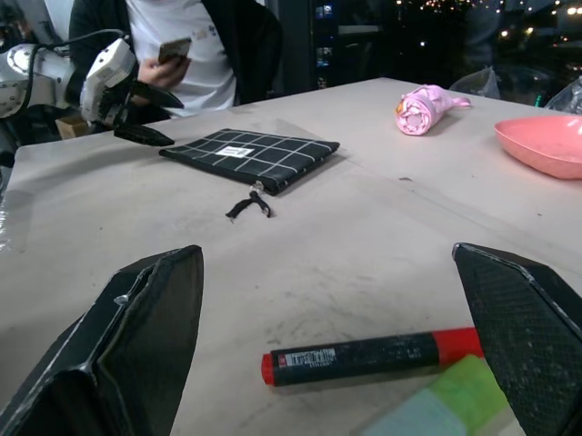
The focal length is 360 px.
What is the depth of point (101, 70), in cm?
41.5
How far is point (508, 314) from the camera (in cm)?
7.5
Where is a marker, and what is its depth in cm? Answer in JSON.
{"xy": [435, 349], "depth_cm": 19.1}
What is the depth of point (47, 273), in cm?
29.8
